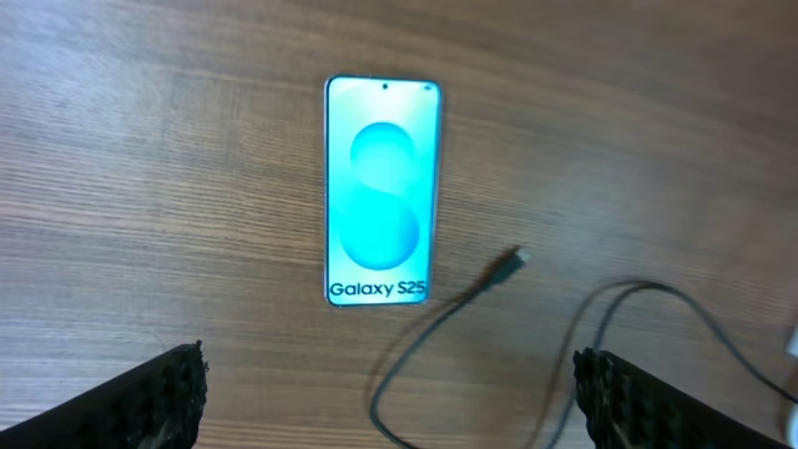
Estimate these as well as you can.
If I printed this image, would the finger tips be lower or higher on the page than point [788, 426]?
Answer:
higher
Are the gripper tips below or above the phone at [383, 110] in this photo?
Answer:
below
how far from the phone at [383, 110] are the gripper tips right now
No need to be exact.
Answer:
about 18 centimetres
